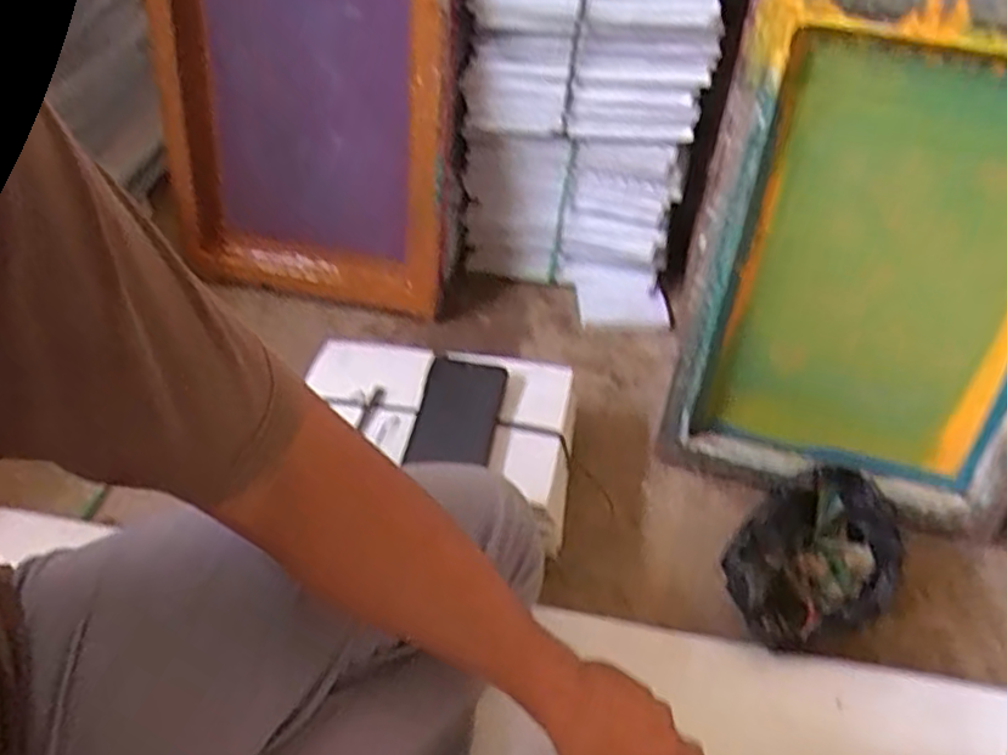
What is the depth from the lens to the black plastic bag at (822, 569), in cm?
72.2
